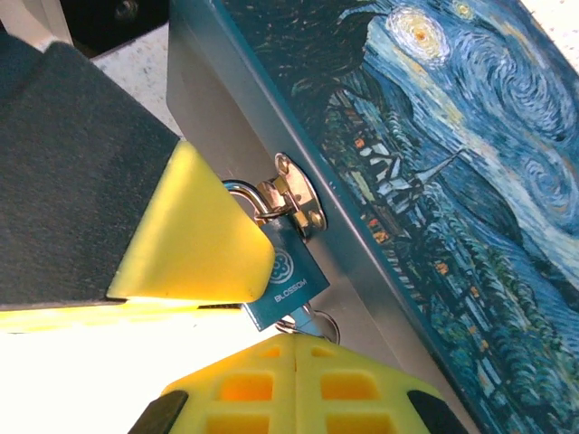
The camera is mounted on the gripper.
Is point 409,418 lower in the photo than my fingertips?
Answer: Yes.
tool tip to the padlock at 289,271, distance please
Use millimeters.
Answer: 21 mm.
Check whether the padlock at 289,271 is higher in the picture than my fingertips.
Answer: Yes.
